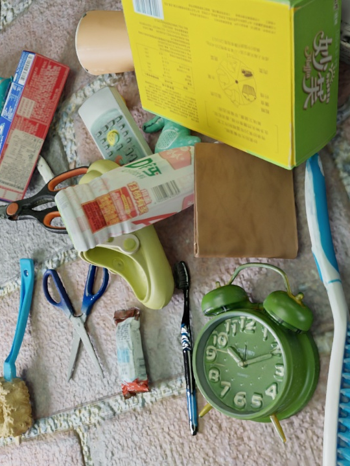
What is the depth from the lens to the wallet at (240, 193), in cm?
58.3
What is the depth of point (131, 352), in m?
0.678
